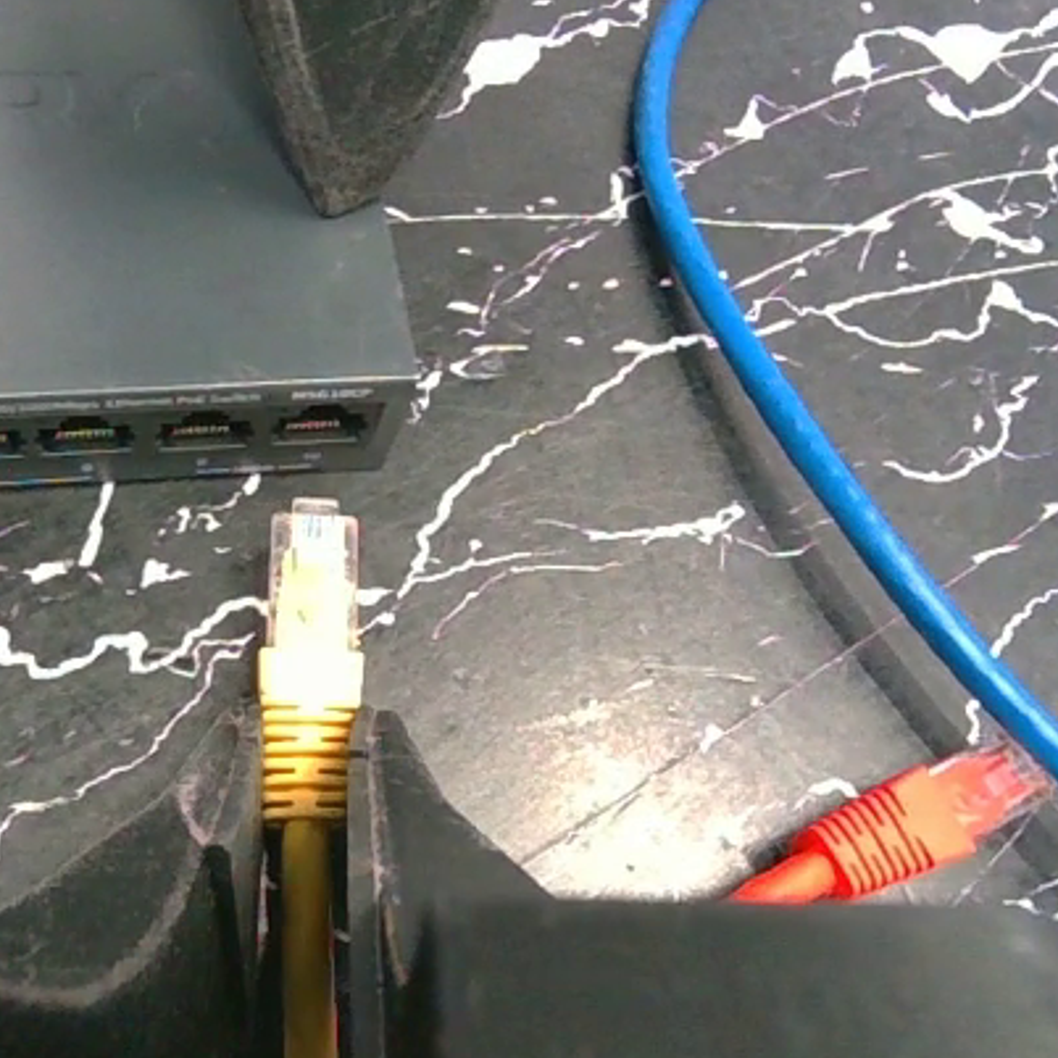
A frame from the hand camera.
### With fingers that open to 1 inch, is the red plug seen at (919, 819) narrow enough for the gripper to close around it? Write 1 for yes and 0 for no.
1

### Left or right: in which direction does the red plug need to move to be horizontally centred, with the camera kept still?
left

